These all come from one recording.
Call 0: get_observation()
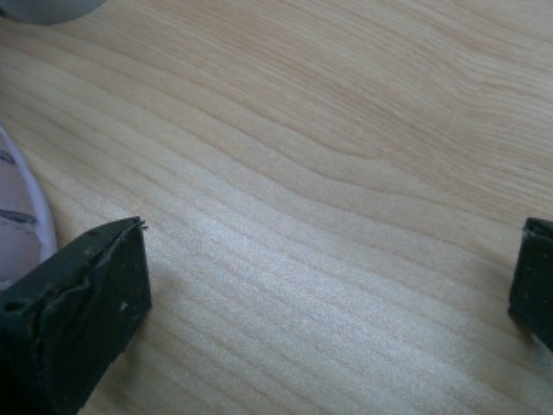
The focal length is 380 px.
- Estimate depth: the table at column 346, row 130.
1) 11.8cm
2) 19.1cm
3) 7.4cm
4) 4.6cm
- 1
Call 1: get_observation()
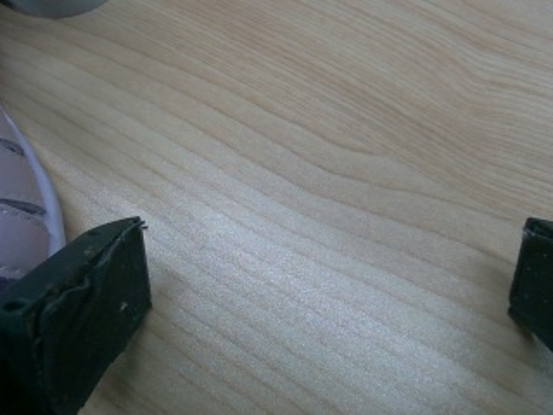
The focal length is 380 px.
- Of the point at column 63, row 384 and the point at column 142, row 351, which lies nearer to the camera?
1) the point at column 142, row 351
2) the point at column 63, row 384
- 2
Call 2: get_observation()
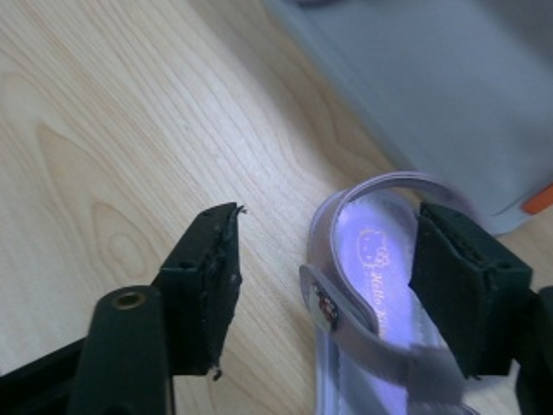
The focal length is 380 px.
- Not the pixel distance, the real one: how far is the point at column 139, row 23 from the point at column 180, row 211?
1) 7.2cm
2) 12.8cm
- 2
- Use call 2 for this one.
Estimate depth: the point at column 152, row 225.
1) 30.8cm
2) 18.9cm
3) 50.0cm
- 2
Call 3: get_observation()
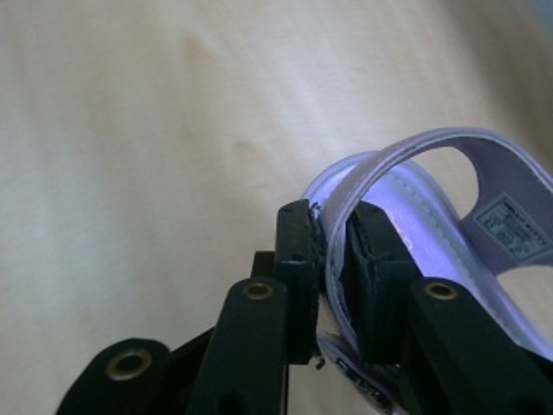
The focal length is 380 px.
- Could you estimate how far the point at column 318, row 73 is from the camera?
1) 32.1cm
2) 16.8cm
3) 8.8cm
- 2
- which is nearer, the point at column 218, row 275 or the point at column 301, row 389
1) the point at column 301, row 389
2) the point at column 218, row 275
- 1
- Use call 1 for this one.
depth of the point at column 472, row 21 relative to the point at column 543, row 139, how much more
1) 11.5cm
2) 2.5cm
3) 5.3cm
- 2
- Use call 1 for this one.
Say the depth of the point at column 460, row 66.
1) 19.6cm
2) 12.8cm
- 2
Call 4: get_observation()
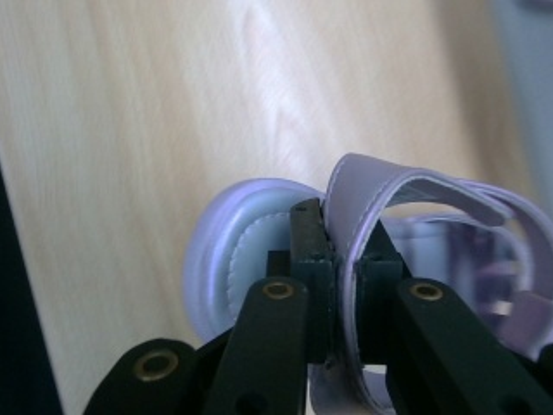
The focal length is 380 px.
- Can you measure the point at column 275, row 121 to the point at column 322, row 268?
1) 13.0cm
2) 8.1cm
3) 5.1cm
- 1
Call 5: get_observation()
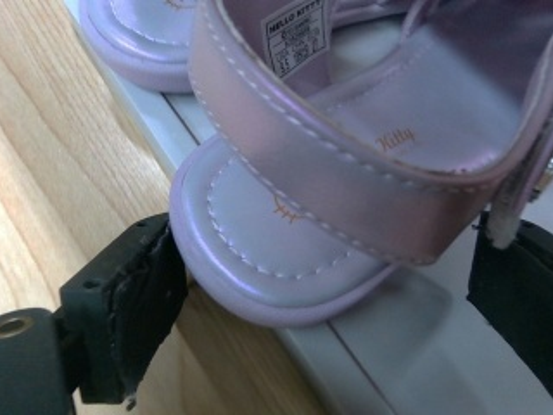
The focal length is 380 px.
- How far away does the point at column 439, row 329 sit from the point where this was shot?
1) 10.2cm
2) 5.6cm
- 1
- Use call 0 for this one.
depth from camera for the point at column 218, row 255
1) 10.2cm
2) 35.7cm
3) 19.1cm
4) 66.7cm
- 1
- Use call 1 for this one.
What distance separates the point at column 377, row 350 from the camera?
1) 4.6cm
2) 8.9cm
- 2
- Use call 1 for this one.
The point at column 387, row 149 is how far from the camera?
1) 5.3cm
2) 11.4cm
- 2
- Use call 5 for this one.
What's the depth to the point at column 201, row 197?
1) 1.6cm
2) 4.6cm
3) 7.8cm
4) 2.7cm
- 3
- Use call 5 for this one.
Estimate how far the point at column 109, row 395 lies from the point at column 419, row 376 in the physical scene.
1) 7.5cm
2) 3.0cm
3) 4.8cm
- 1
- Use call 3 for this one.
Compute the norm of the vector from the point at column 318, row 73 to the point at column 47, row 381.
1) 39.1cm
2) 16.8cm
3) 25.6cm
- 2
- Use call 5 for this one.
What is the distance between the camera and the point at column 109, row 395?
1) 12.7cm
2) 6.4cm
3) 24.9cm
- 2
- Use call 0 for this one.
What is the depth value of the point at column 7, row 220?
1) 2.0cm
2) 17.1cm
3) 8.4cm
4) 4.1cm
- 3
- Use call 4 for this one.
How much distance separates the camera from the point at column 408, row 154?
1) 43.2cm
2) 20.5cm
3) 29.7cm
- 2
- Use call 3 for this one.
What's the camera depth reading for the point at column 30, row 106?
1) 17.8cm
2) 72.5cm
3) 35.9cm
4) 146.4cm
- 1
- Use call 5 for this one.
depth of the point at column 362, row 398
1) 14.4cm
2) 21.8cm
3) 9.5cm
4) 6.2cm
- 3
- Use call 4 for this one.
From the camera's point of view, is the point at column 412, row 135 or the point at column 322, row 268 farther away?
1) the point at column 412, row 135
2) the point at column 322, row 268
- 1
